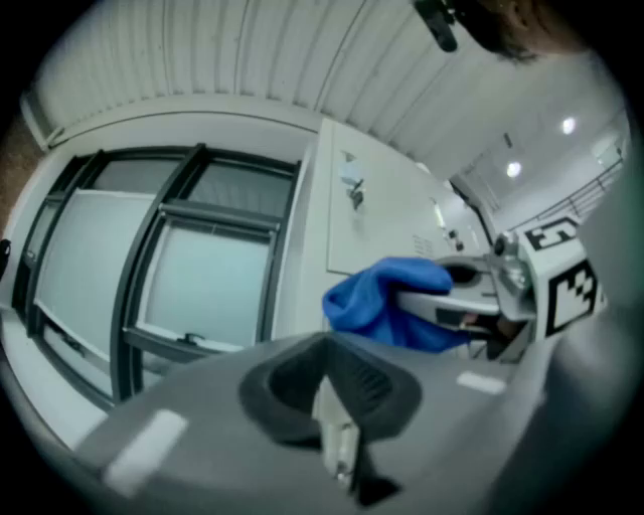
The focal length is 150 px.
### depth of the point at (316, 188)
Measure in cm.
23 centimeters

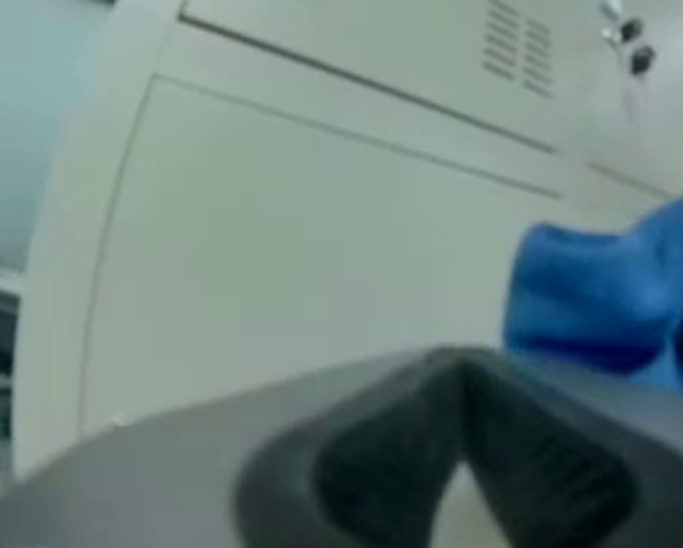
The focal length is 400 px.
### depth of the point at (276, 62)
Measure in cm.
18 centimeters

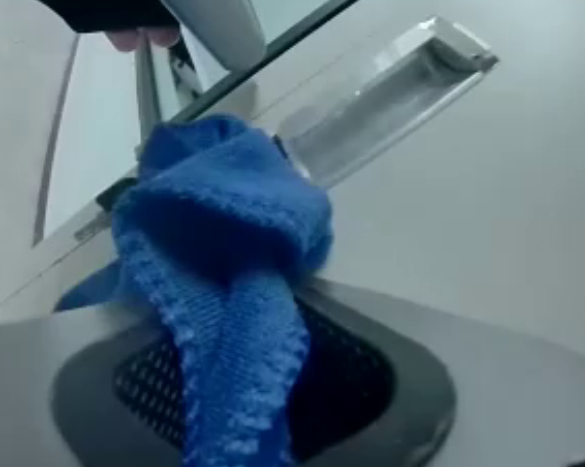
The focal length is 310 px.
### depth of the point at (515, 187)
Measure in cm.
9 centimeters

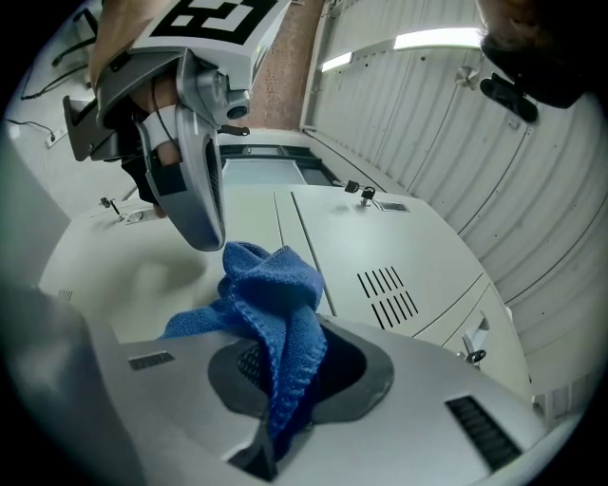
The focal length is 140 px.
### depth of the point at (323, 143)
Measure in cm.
263 centimeters

